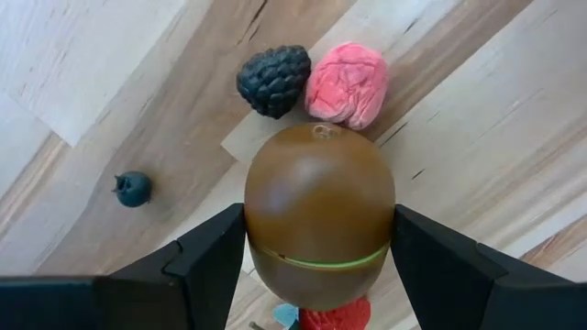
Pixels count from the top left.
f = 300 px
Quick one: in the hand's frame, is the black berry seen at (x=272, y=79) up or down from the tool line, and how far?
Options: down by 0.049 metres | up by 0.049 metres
up by 0.049 metres

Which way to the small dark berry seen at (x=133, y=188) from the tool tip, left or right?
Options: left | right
left

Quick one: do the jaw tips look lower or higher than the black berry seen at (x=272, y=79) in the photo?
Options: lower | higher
lower

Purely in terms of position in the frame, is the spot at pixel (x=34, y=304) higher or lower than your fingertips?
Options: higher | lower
lower

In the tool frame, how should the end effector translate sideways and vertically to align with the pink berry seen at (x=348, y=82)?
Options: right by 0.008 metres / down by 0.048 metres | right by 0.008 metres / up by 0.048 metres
right by 0.008 metres / up by 0.048 metres

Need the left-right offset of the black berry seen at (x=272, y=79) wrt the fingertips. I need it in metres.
Left by 0.018 metres.

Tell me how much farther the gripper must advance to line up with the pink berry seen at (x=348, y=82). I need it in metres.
0.008 metres.

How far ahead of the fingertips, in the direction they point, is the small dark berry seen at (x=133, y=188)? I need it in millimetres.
17 millimetres.

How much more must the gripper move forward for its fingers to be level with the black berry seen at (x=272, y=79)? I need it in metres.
0.009 metres.

